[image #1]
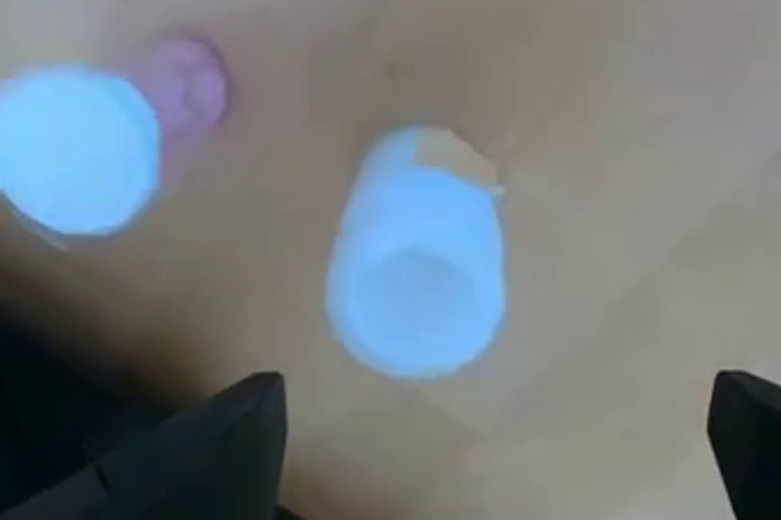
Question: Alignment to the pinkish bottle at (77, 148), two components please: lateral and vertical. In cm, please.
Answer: left 6.6 centimeters / up 3.4 centimeters

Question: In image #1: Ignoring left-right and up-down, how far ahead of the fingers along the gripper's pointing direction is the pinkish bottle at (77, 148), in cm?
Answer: about 2.4 centimeters

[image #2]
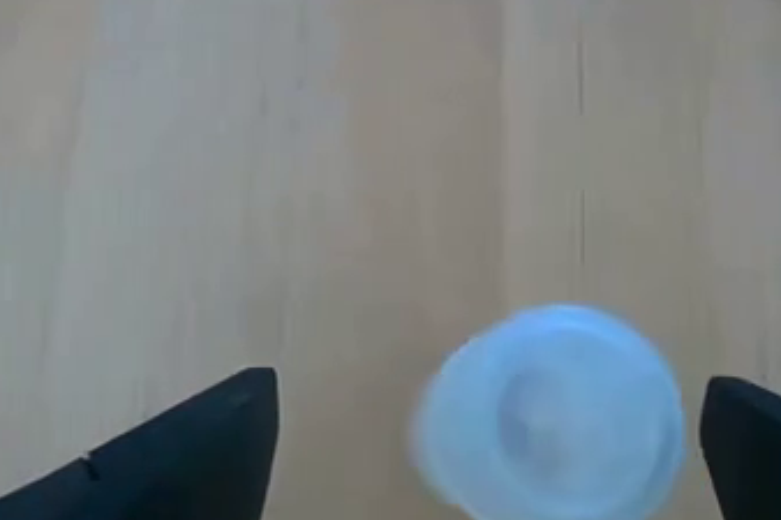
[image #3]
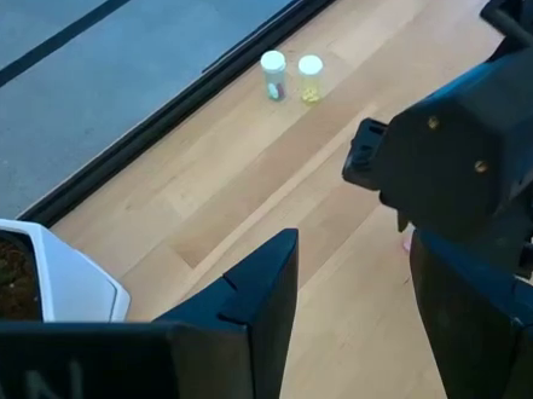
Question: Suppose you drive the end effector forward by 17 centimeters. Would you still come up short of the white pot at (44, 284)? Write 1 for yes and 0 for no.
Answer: 0

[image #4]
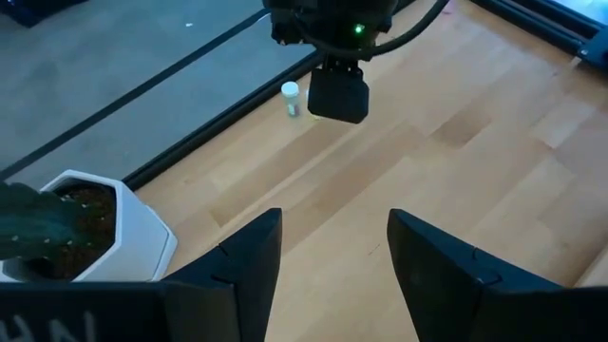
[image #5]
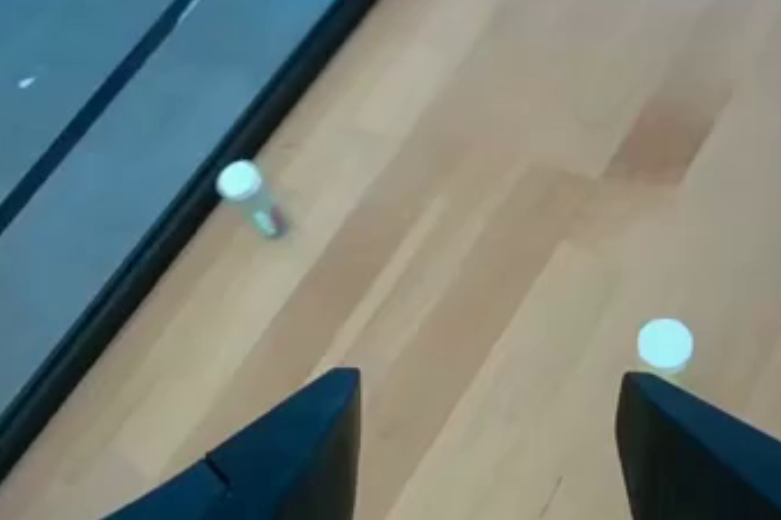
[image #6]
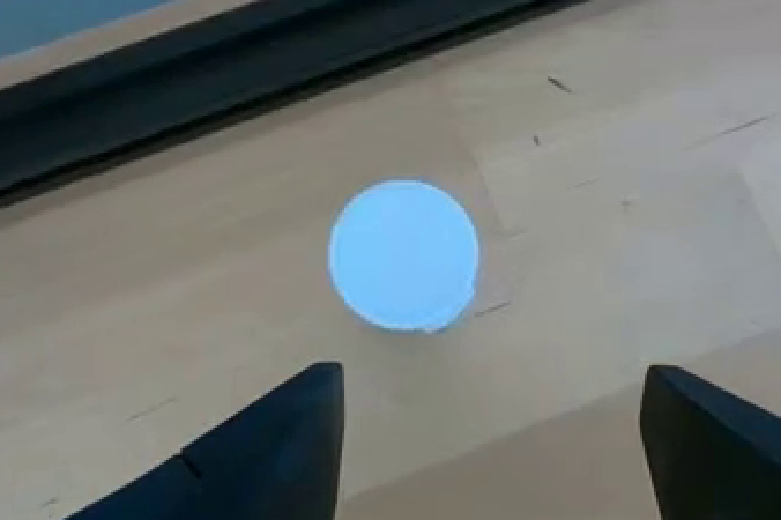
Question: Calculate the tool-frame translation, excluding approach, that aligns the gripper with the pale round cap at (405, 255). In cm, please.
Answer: left 1.4 centimeters / up 1.5 centimeters

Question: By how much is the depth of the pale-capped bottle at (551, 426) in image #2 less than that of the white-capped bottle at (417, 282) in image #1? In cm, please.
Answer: 3.3 centimeters

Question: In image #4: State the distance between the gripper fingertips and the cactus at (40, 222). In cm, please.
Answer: about 32.0 centimeters

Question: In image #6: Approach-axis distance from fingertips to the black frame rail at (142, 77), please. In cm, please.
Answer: about 8.7 centimeters

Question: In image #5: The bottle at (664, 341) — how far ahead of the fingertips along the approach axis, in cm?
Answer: about 24.3 centimeters

